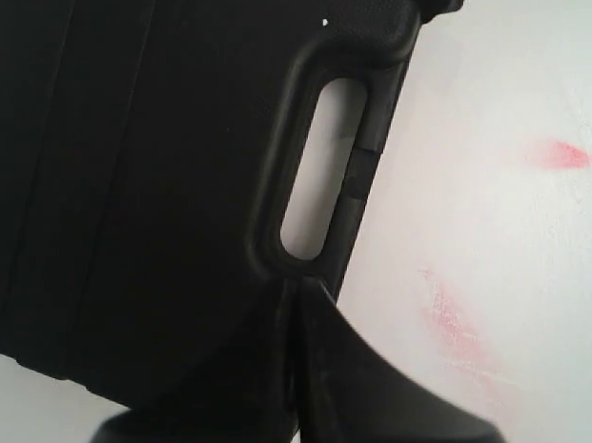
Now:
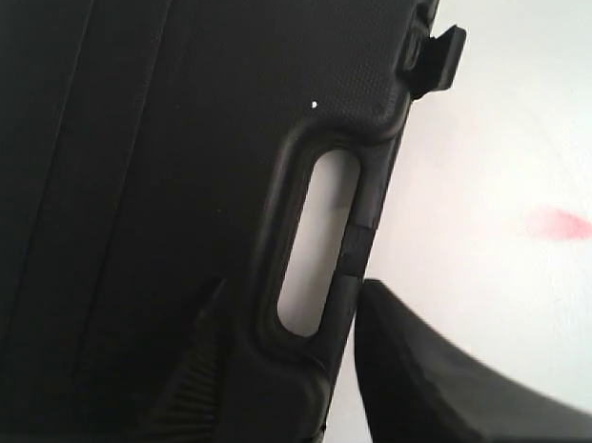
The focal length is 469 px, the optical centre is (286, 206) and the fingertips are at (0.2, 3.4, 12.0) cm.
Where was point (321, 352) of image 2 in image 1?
[324, 270]
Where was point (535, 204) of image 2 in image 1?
[535, 135]
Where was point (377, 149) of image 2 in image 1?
[385, 72]
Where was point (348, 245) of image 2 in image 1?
[353, 168]
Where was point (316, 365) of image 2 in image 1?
[320, 281]
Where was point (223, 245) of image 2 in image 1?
[231, 163]
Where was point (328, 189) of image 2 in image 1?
[332, 118]
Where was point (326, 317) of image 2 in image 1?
[330, 237]
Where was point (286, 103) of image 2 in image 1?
[297, 20]
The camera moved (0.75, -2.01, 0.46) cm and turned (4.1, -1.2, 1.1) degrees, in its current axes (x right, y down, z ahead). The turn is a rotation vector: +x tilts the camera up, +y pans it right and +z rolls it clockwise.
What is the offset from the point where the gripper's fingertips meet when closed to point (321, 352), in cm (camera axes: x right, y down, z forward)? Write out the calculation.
Match in image 1: (324, 270)
Lens distortion: small
Without the rotation = (324, 270) rotated by (-4.1, 1.2, -1.1) degrees = (336, 304)
Shift in y = 304 - 352 = -48 px
Pixels from centre = 304 - 206 = 98 px
Depth = (focal length * move down - pixels from centre * move ahead) / shift = (469 * (-2.01) - 98 * 0.46) / (-48) = (-942.69 - 45.08) / (-48) = -987.77 / (-48) = 20.6 cm
Right of the camera = (x - centre x) * depth / focal length = (321 - 286) * 20.6 / 469 = 1.5 cm
Down from the camera = (y - centre y) * depth / focal length = (352 - 206) * 20.6 / 469 = 6.4 cm
From the fingertips = (right, down, depth) - fingertips = (1.5, 6.4, 20.6) - (0.2, 3.4, 12.0) = (1.3, 3.0, 8.6) cm
Between the fingers? no
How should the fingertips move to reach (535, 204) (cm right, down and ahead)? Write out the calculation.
Match in image 1: (535, 135)
Lens distortion: small
Without the rotation = (535, 135) rotated by (-4.1, 1.2, -1.1) degrees = (544, 164)
Shift in y = 164 - 204 = -40 px
Pixels from centre = 164 - 206 = -42 px
Depth = (focal length * move down - pixels from centre * move ahead) / shift = (469 * (-2.01) - (-42) * 0.46) / (-40) = (-942.69 - (-19.32)) / (-40) = -923.37 / (-40) = 23.1 cm
Right of the camera ~ 12.1 cm
Down from the camera ~ -0.1 cm
From the fingertips = (right, down, depth) - fingertips = (12.1, -0.1, 23.1) - (0.2, 3.4, 12.0) = (11.9, -3.5, 11.1) cm
Between the fingers? no
